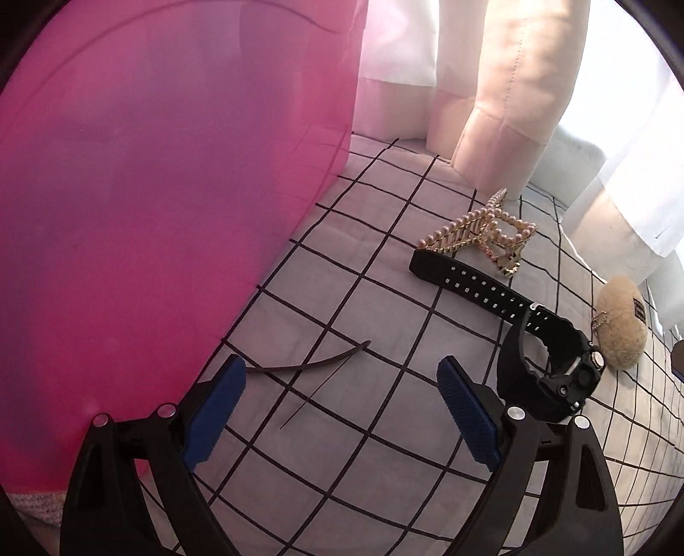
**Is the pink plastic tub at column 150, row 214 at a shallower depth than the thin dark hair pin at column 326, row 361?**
Yes.

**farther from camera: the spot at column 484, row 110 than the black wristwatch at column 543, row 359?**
Yes.

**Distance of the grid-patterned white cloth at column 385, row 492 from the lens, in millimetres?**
96 millimetres from the camera.

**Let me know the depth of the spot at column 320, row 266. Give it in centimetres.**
Depth: 15.7 centimetres.

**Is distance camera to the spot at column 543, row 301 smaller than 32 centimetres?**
Yes.

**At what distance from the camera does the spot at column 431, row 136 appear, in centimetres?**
Somewhere near 21.7 centimetres.

